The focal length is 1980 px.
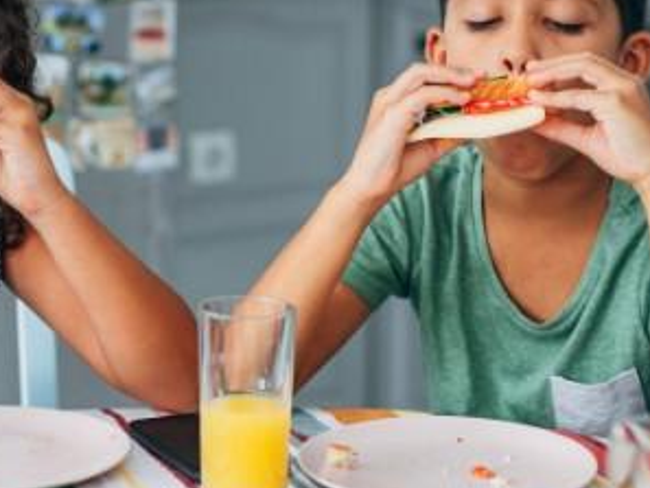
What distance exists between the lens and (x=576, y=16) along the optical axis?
1856mm

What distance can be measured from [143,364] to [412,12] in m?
2.02

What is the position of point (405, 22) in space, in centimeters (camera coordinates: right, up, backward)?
(15, 41, -371)

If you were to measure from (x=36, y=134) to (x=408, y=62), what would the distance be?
78.6 inches

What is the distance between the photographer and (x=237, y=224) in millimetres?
3722

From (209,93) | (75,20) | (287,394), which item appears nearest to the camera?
(287,394)

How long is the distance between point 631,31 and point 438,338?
14.1 inches

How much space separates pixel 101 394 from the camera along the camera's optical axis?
9.88 ft

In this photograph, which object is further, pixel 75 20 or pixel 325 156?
pixel 325 156

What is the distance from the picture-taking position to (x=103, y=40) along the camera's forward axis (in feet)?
9.70

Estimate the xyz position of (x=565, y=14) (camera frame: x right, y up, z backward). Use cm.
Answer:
(22, 21, -185)

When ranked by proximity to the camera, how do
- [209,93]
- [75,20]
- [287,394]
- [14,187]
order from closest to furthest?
[287,394], [14,187], [75,20], [209,93]

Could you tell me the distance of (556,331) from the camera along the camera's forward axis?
1.84 m

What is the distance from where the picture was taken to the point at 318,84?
3.74 metres

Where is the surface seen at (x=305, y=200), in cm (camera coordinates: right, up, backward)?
(-4, 8, -382)

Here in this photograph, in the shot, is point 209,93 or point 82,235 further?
point 209,93

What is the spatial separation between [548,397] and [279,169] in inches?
78.4

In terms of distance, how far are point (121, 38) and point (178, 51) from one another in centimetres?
61

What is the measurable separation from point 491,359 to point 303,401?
2.01 m

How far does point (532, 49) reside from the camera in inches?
72.4

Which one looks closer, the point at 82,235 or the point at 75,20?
the point at 82,235

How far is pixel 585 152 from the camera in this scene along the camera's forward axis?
5.74ft

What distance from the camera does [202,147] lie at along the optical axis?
3681mm
